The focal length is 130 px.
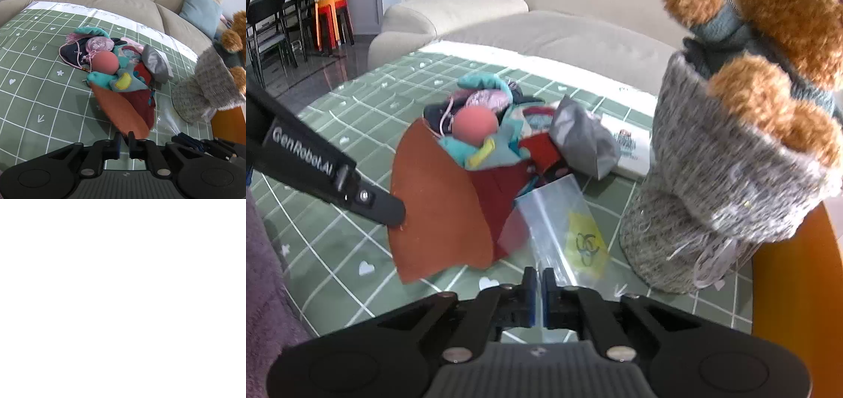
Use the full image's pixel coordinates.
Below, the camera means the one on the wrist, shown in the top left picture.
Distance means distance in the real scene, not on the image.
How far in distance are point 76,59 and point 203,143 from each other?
271mm

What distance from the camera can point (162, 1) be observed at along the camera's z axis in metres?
0.85

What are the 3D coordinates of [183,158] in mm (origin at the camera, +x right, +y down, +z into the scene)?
(37, 37, 68)

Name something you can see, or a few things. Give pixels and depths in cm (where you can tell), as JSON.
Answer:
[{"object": "rust-brown felt sheet", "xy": [124, 113]}, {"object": "tabletop", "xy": [30, 101], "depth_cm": 17.9}]

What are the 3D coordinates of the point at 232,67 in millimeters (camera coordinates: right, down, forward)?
(195, -60, 163)

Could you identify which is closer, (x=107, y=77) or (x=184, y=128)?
(x=107, y=77)

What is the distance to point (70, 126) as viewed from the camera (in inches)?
7.44

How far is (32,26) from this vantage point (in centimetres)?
25.8

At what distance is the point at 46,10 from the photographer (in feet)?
1.03

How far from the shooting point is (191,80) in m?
0.26

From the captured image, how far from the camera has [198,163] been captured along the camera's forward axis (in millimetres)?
59

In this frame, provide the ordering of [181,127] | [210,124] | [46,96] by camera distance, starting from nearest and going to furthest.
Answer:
[46,96] → [181,127] → [210,124]

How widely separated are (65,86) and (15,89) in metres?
0.10

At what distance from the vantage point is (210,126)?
1.046 ft

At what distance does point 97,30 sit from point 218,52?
0.845 feet

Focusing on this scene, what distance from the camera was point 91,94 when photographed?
23.0 centimetres

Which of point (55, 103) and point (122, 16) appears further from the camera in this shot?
point (122, 16)

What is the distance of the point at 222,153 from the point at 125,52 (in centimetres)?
27.9
